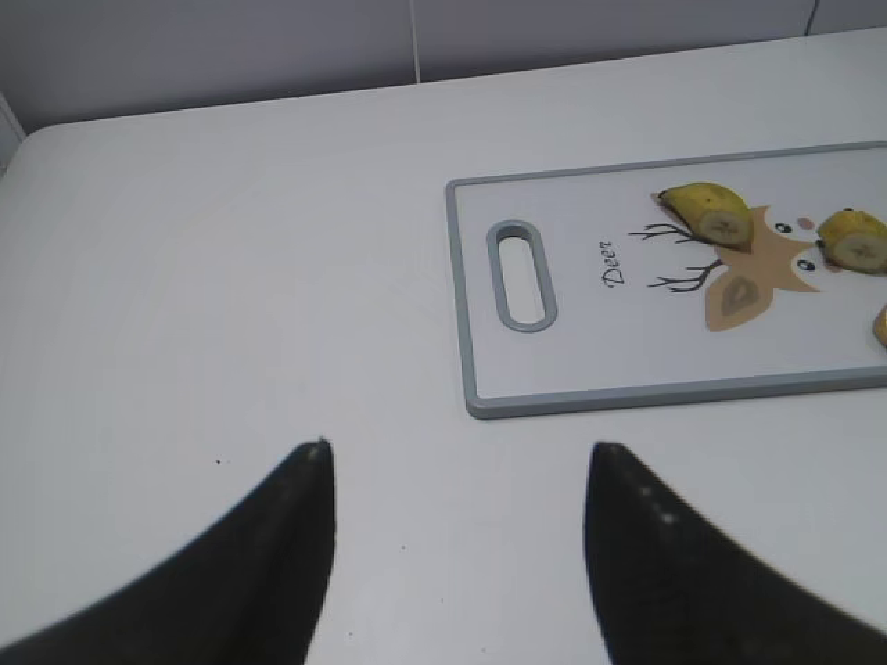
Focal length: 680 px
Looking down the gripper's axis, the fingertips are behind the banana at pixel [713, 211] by 37.1 cm.
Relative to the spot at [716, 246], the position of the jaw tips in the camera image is lower.
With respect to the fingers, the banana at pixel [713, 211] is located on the right.
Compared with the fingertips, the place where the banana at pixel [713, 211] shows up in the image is higher.
